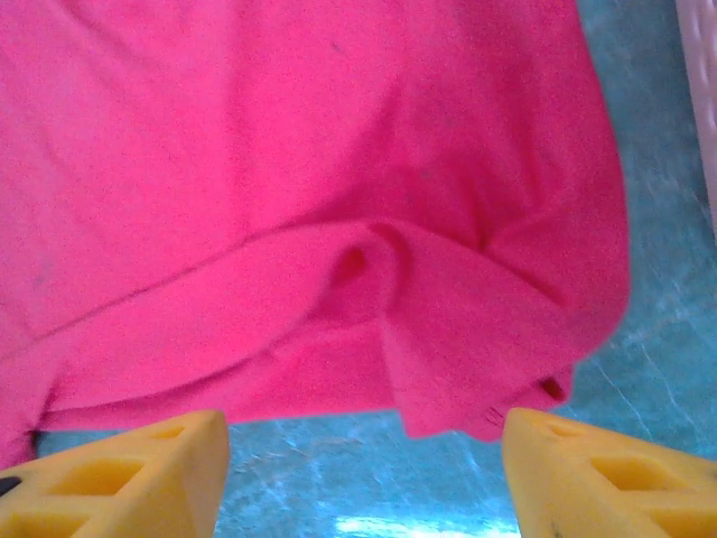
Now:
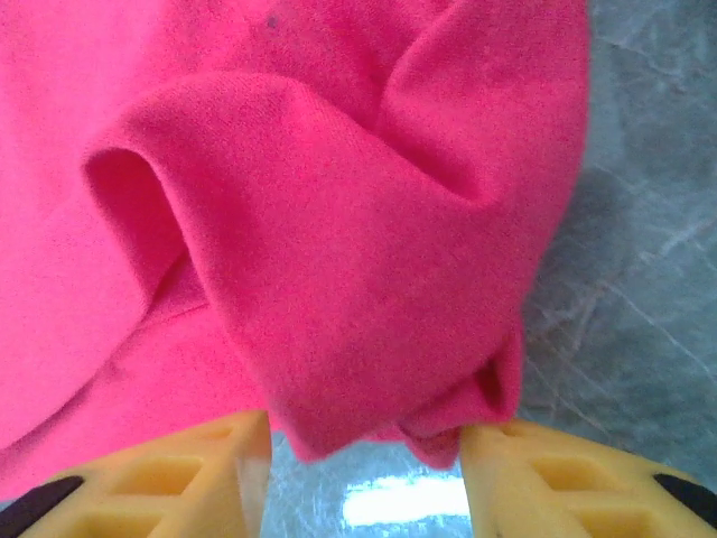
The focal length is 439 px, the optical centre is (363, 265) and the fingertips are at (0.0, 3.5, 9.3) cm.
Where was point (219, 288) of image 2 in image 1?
[397, 330]
